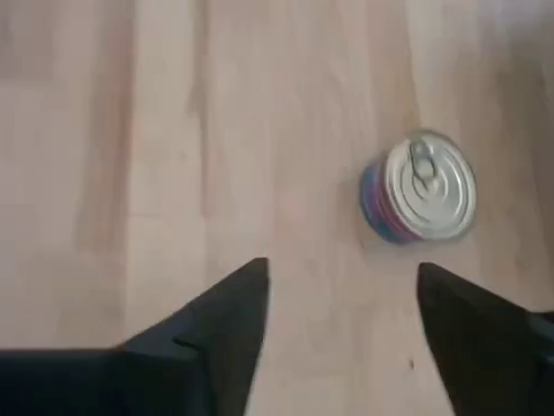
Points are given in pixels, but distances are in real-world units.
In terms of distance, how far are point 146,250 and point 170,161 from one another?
60 mm

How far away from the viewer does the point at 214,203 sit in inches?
10.06

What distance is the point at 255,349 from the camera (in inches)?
3.55

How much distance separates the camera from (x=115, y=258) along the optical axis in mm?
230

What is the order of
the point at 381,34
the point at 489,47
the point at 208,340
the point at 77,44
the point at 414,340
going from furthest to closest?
the point at 489,47
the point at 381,34
the point at 414,340
the point at 77,44
the point at 208,340

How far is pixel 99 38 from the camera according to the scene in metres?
0.257

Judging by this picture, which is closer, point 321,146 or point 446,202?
point 446,202

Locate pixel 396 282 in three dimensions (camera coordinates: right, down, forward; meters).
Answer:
(0.094, 0.059, 0.285)

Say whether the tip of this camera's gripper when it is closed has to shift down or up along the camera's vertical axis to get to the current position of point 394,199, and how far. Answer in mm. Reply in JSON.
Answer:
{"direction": "up", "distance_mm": 25}

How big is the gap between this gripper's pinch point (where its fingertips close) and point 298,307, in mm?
157

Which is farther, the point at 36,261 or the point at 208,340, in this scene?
the point at 36,261

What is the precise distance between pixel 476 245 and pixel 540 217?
0.098 m

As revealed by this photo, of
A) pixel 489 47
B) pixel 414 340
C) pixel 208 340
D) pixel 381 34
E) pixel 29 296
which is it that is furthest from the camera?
pixel 489 47

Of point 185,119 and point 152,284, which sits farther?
point 185,119

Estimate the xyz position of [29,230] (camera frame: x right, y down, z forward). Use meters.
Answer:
(-0.138, 0.013, 0.221)

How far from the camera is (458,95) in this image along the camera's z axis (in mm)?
352

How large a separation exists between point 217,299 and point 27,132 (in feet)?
0.701

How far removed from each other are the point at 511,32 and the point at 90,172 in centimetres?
45.2

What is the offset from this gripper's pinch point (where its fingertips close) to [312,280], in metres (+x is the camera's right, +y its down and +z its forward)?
(0.005, 0.032, 0.157)

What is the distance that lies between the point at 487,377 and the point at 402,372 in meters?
0.227

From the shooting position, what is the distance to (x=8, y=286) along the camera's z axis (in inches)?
8.34

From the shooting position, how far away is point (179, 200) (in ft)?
0.816

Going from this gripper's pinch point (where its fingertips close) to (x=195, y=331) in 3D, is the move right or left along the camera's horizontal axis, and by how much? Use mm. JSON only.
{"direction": "left", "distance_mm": 35}

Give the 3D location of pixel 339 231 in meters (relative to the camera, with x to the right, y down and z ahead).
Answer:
(0.048, 0.018, 0.280)

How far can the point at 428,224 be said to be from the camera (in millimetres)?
256

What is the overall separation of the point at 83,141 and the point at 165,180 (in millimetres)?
53

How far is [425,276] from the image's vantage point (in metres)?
0.099
